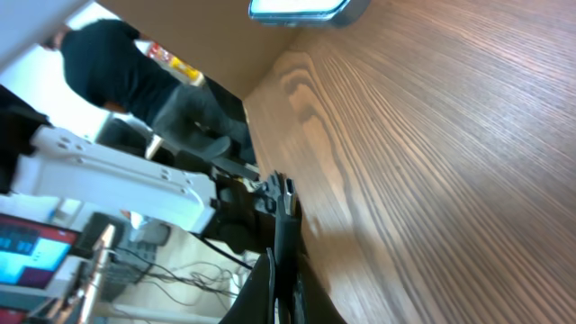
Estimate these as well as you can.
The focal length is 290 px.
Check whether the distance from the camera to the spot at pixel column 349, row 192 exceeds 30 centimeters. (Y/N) Y.
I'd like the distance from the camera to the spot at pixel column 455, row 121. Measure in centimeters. 35.3 centimeters.
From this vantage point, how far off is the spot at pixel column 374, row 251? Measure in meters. 0.364 meters.
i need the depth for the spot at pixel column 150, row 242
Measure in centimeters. 305.8 centimeters.
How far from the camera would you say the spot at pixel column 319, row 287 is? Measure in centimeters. 7.0 centimeters.
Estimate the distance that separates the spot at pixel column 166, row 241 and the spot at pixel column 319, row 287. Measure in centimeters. 333.5 centimeters.
